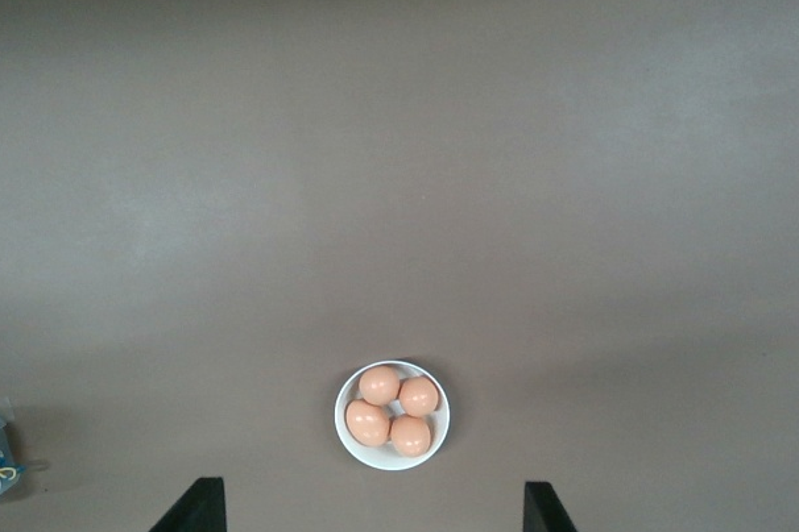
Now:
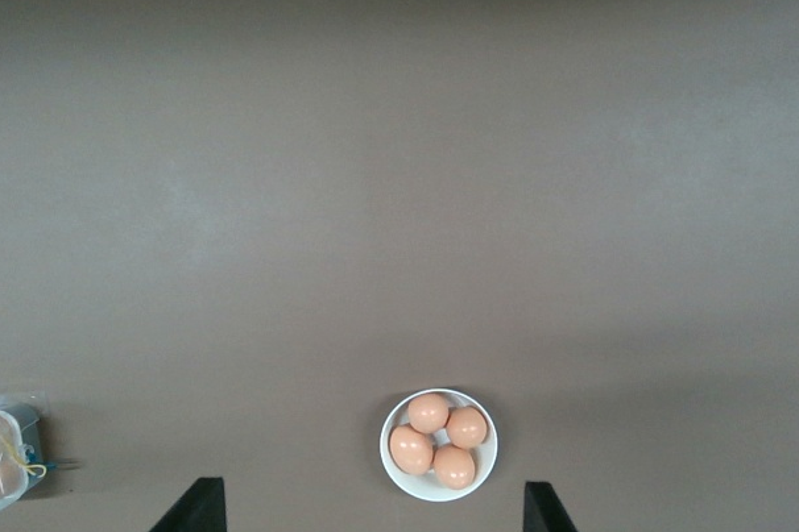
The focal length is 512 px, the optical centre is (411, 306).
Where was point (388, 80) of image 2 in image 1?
[311, 59]
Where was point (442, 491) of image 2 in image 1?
[400, 460]
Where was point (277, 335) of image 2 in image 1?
[227, 322]
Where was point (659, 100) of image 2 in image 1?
[584, 55]
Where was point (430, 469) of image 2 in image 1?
[388, 440]
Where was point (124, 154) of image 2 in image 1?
[57, 156]
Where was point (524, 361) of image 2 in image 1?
[472, 327]
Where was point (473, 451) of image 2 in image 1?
[430, 419]
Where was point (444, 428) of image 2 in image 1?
[397, 399]
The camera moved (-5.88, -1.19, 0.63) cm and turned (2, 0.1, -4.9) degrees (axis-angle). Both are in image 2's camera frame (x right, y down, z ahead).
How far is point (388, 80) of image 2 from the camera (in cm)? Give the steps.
In image 1: (311, 59)
Lens distortion: small
With the camera's turn undone = (311, 59) rotated by (-2, -0.1, 4.9) degrees = (332, 73)
Disparity in x = 332 - 388 = -56 px
Pixels from centre = 332 - 411 = -79 px
Depth = (focal length × move right - pixels from centre × move ahead) / disparity = (512 × (-5.88) - (-79) × 0.63) / (-56) = (-3010.56 - (-49.77)) / (-56) = -2960.79 / (-56) = 52.9 cm
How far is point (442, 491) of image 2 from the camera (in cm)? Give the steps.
In image 1: (400, 460)
Lens distortion: small
With the camera's turn undone = (400, 460) rotated by (-2, -0.1, 4.9) degrees = (385, 478)
Disparity in x = 385 - 442 = -57 px
Pixels from centre = 385 - 411 = -26 px
Depth = (focal length × move right - pixels from centre × move ahead) / disparity = (512 × (-5.88) - (-26) × 0.63) / (-57) = (-3010.56 - (-16.38)) / (-57) = -2994.18 / (-57) = 52.5 cm
